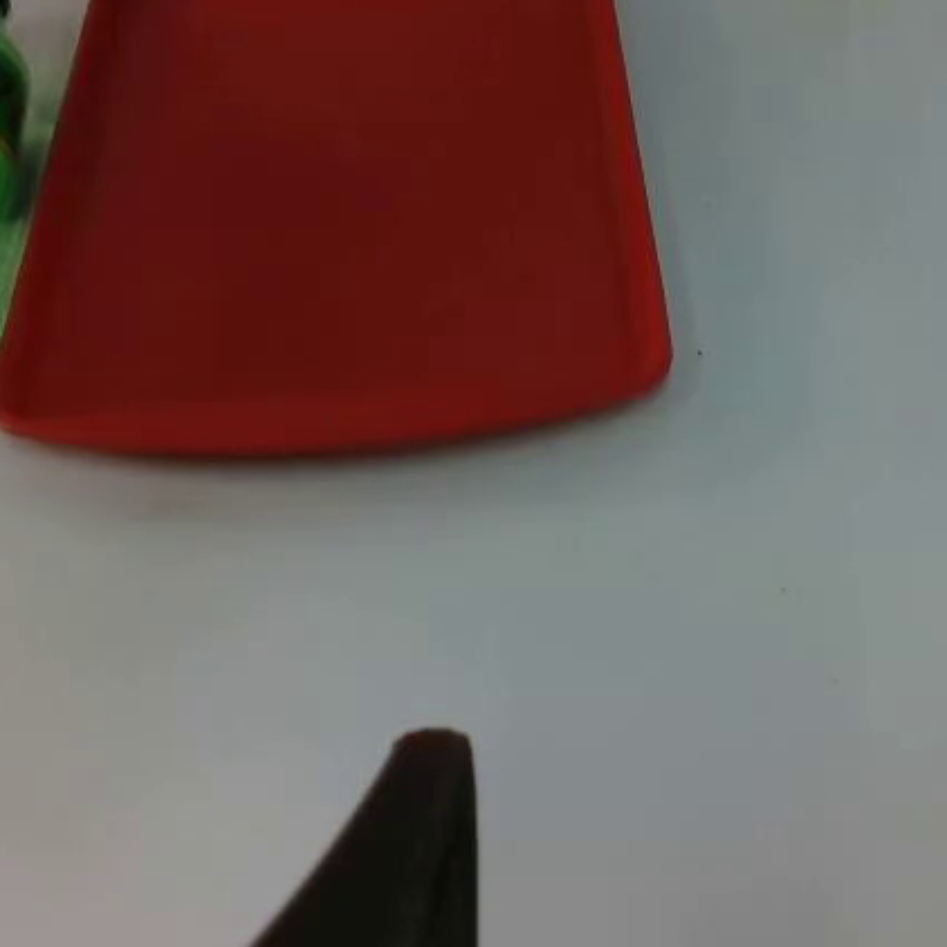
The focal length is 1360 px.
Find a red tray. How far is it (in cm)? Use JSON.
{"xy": [344, 218], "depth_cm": 58.2}
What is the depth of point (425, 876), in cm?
8.8
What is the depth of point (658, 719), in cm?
42.7
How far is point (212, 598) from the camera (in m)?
0.46
